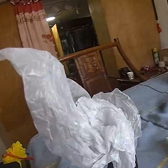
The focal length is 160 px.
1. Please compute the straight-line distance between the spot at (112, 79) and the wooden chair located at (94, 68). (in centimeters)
128 cm
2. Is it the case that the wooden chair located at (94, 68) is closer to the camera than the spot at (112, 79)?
yes
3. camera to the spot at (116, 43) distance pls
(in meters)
1.10 m
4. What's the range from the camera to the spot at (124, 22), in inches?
84 in
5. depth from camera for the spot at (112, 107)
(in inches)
4 in
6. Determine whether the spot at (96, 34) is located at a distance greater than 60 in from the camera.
yes
